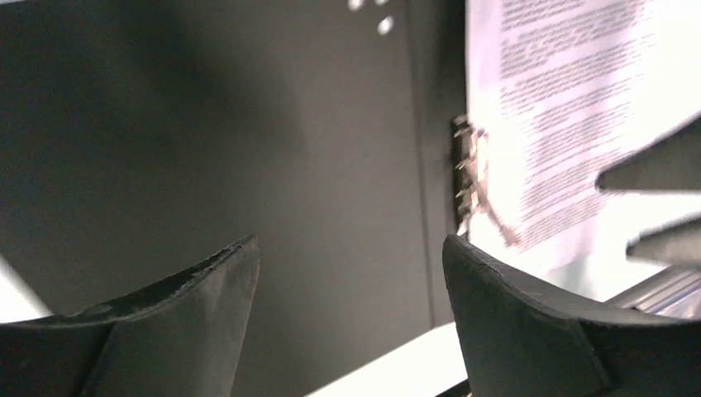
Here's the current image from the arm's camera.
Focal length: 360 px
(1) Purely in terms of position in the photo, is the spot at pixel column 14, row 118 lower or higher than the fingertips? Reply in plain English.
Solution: In the photo, the spot at pixel column 14, row 118 appears higher than the fingertips.
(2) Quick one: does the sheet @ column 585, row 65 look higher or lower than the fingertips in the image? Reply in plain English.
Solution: In the image, the sheet @ column 585, row 65 appears higher than the fingertips.
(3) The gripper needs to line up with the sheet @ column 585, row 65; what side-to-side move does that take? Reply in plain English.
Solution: Roughly 7.0 inches to the right for the sheet.
